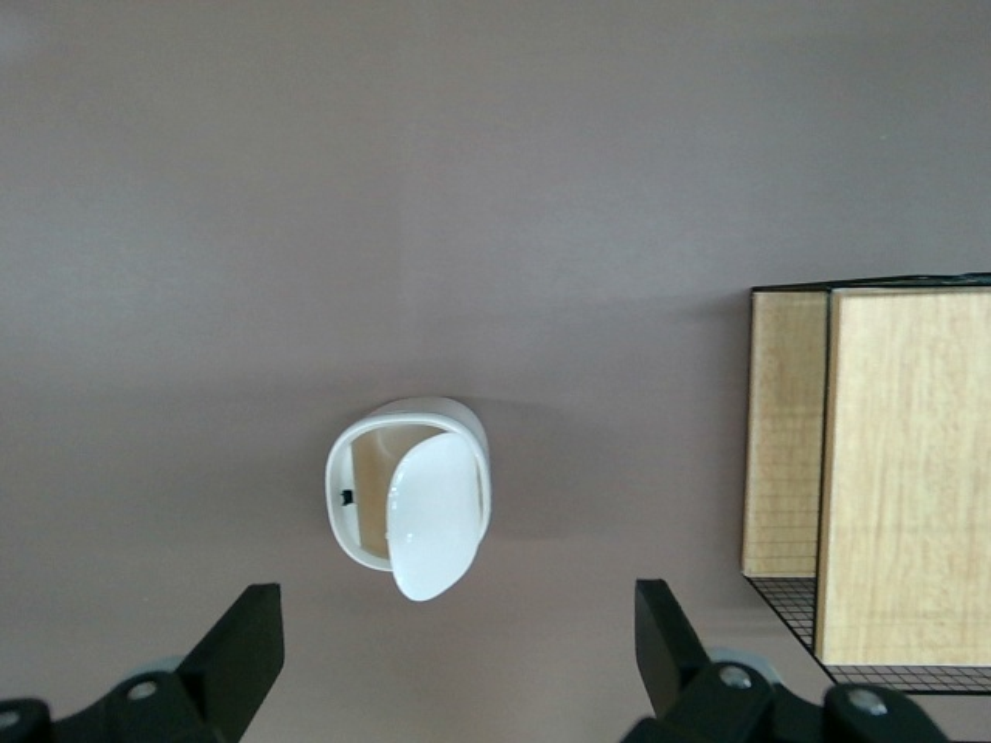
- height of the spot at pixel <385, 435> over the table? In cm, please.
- 12.1 cm
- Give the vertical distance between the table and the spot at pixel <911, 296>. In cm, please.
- 17.4 cm
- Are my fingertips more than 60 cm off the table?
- no
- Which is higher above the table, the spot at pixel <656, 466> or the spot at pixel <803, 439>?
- the spot at pixel <803, 439>
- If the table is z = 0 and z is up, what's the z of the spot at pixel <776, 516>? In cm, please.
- 2.0 cm
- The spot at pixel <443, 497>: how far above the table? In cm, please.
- 14.5 cm
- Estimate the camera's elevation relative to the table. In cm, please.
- 60.6 cm
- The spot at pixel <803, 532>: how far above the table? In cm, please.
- 2.1 cm
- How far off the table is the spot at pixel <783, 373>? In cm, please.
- 1.9 cm
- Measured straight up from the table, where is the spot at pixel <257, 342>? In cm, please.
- 0.0 cm
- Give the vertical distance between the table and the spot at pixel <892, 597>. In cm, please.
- 17.1 cm
